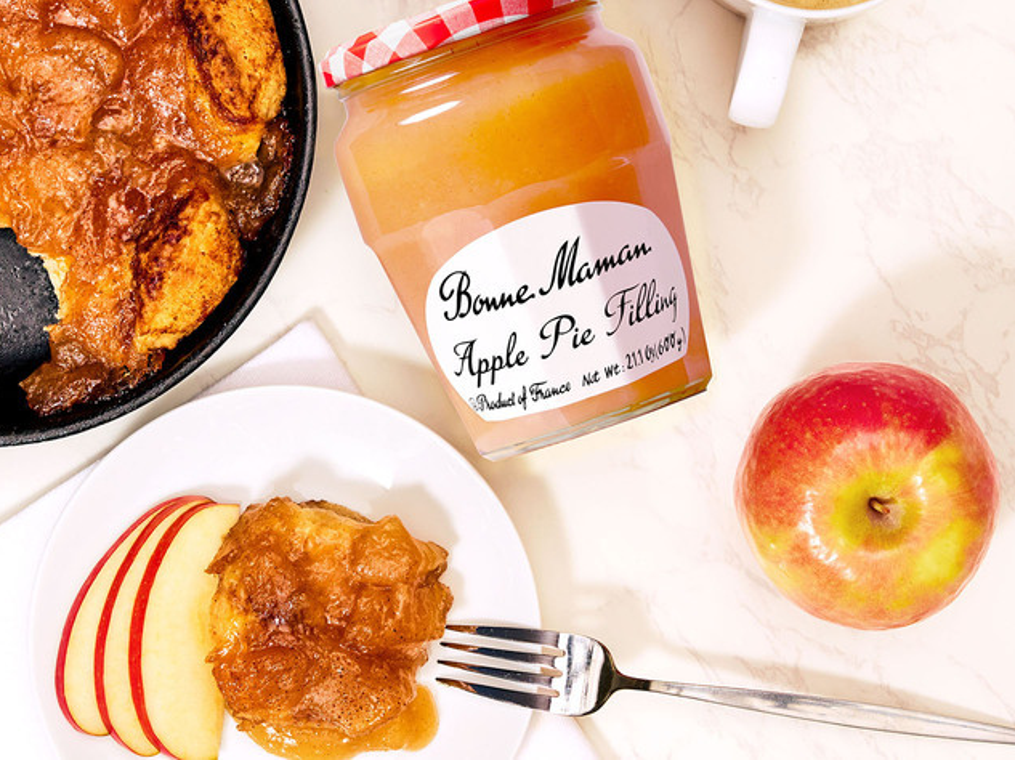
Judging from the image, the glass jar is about 4.9 inches long.
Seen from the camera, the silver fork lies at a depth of 17.8 inches.
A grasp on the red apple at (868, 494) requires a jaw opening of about 3.1 inches.
